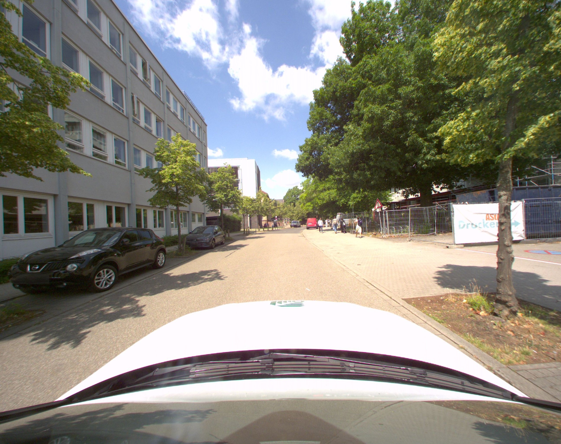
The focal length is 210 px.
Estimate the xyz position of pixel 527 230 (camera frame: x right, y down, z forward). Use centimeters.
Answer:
(1179, 46, 1020)

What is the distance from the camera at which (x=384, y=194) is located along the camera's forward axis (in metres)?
50.8

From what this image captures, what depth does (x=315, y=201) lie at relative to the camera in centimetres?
4345

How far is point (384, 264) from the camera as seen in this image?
22.3ft

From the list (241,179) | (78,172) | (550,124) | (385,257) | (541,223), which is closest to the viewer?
(550,124)

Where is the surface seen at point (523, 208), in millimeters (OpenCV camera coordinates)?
(10882, -545, 9569)

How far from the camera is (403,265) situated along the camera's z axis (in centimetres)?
651

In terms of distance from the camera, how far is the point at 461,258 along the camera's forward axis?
23.2 ft

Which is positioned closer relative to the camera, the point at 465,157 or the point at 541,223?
the point at 465,157

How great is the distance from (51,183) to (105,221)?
3.54m

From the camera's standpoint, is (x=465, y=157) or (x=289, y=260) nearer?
(x=465, y=157)

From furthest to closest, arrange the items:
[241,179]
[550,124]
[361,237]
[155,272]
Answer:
1. [241,179]
2. [361,237]
3. [155,272]
4. [550,124]

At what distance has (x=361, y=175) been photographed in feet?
54.5

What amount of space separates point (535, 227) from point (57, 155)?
58.9 ft

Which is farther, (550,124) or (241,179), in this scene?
(241,179)

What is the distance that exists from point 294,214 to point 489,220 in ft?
157

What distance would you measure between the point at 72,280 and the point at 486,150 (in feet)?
27.5

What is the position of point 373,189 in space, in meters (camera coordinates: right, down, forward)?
(8.03, -2.74, 18.86)

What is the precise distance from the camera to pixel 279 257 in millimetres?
8936

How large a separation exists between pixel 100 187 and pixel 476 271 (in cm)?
1717

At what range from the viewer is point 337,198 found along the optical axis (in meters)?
38.1

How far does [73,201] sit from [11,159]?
852cm

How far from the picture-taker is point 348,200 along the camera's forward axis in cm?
4450
